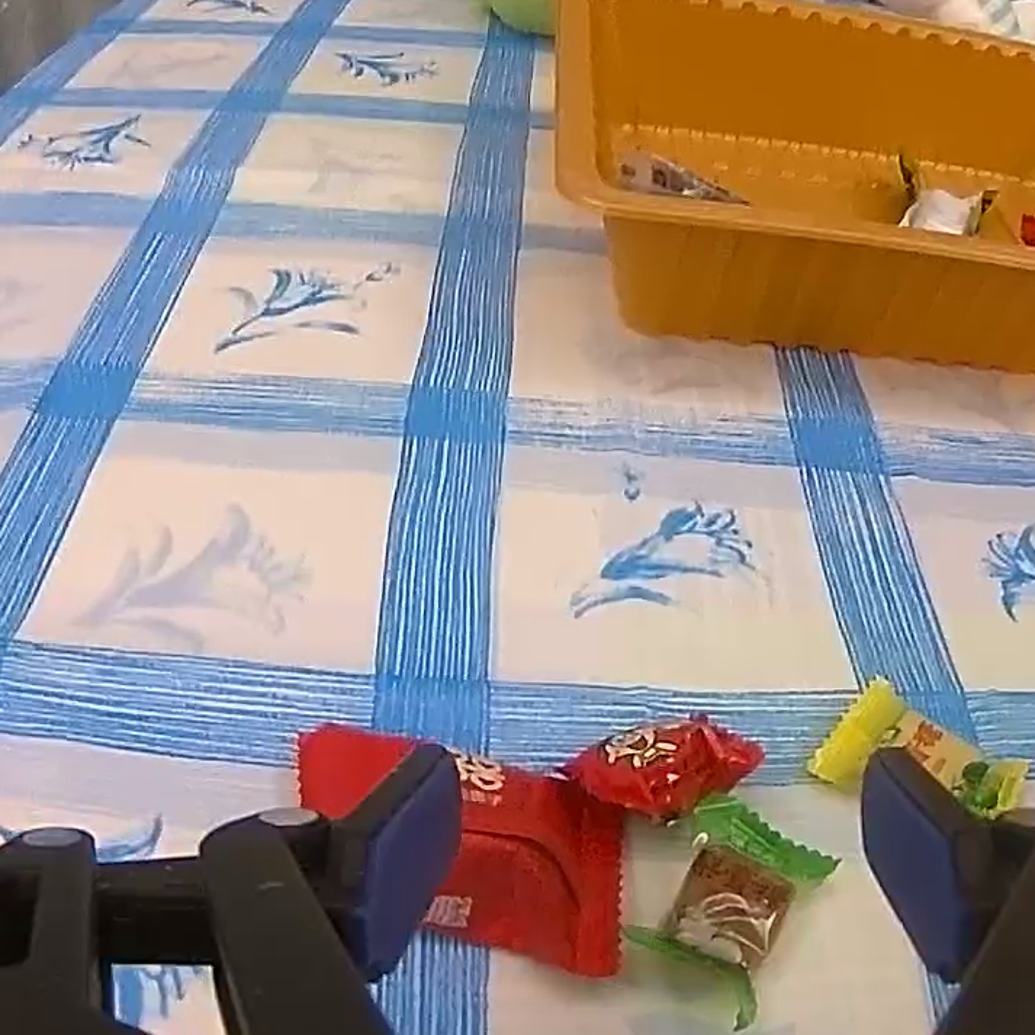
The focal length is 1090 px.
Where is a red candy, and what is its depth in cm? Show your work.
Location: (667, 764)
Edge pixels: (644, 727), (687, 814)
Size in pixels = sqrt((687 - 644)**2 + (814 - 727)**2) = 97 px
Real size ~ 2.0 cm
Distance from the camera = focal length * real size / size in pixels = 1090 * 2.0 / 97 = 22.5 cm
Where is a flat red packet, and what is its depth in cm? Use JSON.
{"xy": [536, 873], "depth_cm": 18.5}
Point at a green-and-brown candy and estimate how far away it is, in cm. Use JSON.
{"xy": [732, 902], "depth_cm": 19.4}
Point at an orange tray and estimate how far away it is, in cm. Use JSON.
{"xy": [928, 314], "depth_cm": 34.7}
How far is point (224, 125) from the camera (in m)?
0.424
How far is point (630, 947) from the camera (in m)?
0.197
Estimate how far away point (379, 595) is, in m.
0.255
